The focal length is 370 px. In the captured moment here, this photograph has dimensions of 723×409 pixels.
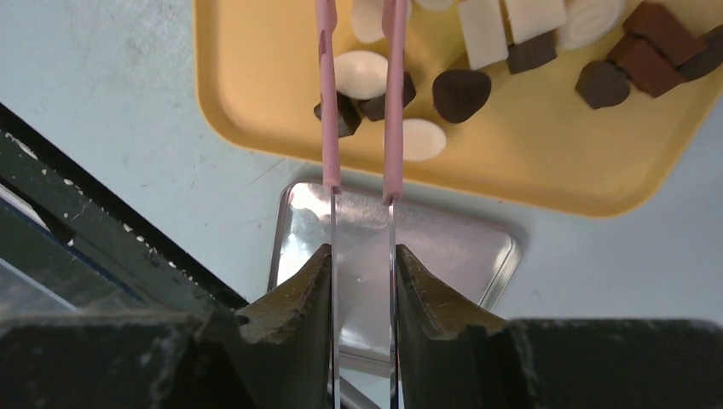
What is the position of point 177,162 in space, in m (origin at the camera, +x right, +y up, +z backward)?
(-0.139, 0.032, -0.272)

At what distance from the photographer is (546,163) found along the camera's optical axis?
0.25m

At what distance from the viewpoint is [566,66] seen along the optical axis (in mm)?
218

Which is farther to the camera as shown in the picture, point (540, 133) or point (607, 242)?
point (607, 242)

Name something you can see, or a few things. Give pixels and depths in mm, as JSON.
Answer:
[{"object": "yellow tray", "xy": [546, 170], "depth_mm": 251}]

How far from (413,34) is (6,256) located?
390mm

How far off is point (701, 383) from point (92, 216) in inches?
14.45

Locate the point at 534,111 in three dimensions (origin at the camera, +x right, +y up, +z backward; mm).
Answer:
(108, 60, -232)

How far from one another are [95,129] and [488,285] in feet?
1.06

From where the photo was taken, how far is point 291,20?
0.22m

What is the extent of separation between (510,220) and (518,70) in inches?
4.45

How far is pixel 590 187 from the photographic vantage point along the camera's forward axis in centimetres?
25.5

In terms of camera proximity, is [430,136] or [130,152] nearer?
[430,136]

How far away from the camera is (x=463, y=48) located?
8.48 inches

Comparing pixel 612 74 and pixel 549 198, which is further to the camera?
pixel 549 198

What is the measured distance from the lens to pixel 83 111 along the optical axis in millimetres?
257

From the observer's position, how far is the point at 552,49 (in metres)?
0.20

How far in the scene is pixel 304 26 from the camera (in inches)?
8.61
